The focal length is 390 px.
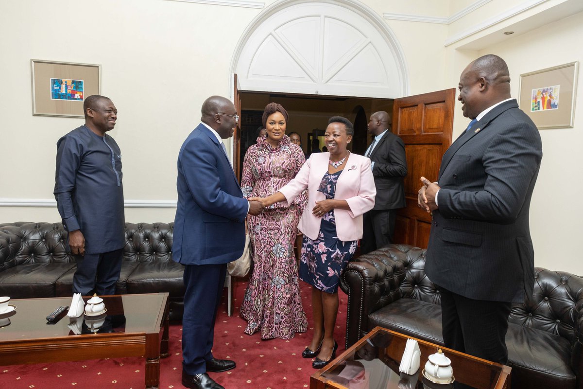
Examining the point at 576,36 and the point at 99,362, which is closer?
the point at 99,362

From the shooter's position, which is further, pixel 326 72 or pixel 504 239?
pixel 326 72

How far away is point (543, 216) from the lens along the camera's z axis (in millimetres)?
3859

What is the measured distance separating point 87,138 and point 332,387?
7.55 feet

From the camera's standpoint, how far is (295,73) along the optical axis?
4680mm

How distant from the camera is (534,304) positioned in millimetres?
2520

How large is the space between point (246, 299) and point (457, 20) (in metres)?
4.07

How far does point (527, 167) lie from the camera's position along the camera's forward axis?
4.87 feet

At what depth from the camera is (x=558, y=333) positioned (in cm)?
238

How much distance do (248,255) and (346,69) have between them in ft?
8.85

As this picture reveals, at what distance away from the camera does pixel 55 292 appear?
3119 millimetres

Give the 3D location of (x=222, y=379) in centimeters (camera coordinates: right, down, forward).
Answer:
(-45, 119, 252)

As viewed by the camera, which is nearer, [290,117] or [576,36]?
[576,36]

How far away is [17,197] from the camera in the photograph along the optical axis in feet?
13.5

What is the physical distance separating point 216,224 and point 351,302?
3.68 ft

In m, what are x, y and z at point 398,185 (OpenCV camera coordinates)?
(1.21, -0.10, 4.40)

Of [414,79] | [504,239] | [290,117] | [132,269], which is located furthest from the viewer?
[290,117]

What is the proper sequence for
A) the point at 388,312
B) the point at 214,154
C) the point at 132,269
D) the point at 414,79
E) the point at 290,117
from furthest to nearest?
the point at 290,117 > the point at 414,79 > the point at 132,269 > the point at 388,312 > the point at 214,154

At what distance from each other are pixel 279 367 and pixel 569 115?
11.0ft

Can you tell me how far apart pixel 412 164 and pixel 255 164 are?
225cm

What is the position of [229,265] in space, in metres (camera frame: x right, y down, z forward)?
(-0.54, 0.61, 3.35)

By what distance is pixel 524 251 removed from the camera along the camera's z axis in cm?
162

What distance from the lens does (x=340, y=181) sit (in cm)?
264
